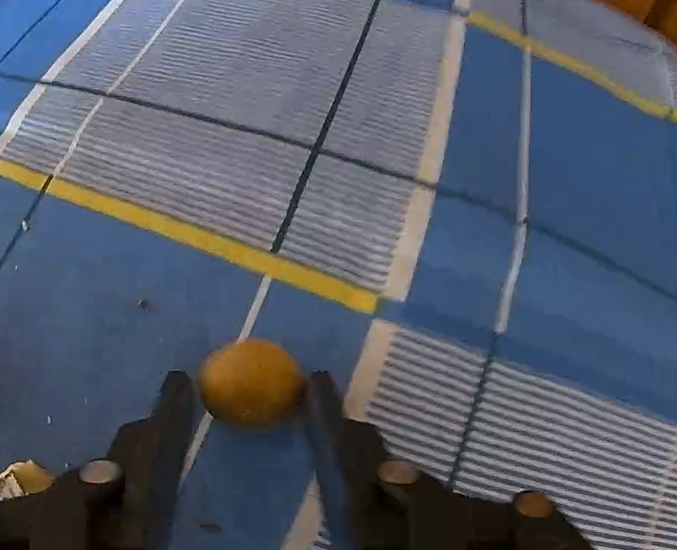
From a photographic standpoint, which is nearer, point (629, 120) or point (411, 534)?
point (411, 534)

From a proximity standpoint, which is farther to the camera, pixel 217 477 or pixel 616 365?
pixel 616 365

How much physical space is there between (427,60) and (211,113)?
9.8 cm

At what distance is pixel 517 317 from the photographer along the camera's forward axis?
0.487 ft

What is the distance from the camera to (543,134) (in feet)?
0.586

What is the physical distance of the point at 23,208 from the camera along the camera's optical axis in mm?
145

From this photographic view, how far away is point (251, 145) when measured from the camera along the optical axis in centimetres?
16.3

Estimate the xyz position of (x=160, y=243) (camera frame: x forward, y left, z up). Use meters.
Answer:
(0.146, 0.060, 0.010)

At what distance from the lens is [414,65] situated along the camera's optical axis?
0.184 metres

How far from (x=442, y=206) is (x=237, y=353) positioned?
0.289 ft

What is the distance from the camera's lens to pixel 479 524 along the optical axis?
0.240 feet

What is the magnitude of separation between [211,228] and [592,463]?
0.515 feet

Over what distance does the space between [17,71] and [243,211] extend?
0.147 metres

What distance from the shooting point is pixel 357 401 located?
135 mm

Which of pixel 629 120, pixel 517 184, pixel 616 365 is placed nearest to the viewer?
pixel 616 365

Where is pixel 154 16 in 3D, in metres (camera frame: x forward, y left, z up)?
(0.187, 0.085, 0.128)

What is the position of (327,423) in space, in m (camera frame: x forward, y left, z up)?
(0.098, 0.002, -0.033)

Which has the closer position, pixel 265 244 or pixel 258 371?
pixel 258 371

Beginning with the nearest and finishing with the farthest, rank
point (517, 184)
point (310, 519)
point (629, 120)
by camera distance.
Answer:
point (310, 519) < point (517, 184) < point (629, 120)

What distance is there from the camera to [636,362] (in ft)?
0.483

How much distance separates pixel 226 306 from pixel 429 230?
0.073 meters

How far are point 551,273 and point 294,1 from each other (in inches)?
6.61

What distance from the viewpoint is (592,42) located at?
0.686ft
